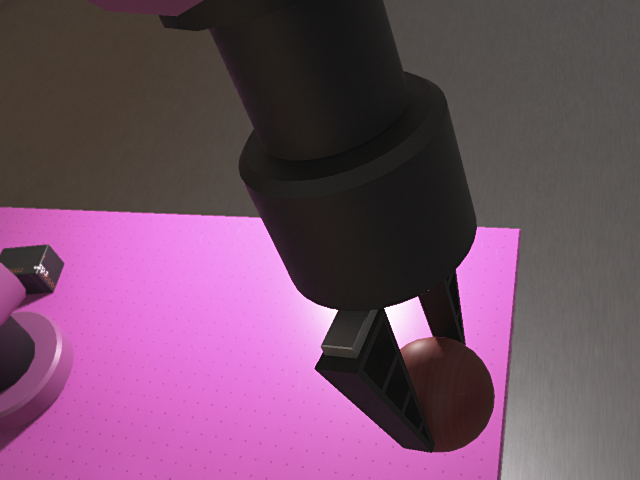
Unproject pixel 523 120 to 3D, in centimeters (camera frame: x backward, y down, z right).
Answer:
(-184.6, -31.9, 54.2)

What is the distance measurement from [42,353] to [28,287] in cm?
13.3

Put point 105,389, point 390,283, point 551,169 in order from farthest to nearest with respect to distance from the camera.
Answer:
point 551,169
point 105,389
point 390,283

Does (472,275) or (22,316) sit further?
(22,316)

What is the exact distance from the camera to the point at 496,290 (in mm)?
737

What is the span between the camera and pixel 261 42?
206 millimetres

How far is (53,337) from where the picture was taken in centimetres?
78.6

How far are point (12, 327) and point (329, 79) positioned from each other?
2.117 feet

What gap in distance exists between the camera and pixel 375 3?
0.215m

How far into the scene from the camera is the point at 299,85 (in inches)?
8.41

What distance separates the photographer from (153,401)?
744 mm

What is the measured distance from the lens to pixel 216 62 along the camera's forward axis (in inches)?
92.25

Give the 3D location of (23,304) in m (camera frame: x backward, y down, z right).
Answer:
(-0.878, 0.082, -0.376)

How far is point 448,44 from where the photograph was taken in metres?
2.126

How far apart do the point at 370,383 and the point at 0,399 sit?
0.618 meters

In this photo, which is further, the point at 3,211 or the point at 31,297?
the point at 3,211

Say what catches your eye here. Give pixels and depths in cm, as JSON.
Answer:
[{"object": "box", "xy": [34, 267], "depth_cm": 85.5}]

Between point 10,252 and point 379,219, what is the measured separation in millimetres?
771
